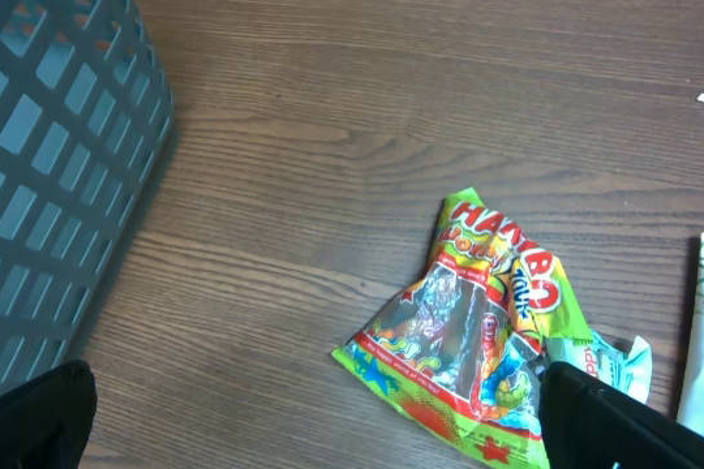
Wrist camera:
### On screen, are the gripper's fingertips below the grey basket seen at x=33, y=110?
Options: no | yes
yes

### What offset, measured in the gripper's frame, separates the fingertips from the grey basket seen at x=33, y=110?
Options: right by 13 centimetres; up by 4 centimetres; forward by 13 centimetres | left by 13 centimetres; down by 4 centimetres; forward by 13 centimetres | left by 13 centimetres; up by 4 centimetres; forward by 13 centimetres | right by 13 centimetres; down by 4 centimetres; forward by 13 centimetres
left by 13 centimetres; up by 4 centimetres; forward by 13 centimetres

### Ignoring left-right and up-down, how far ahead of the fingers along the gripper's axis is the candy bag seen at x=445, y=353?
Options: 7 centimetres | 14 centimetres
14 centimetres

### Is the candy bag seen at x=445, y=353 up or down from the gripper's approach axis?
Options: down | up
down

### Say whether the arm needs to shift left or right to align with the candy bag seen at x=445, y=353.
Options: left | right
right

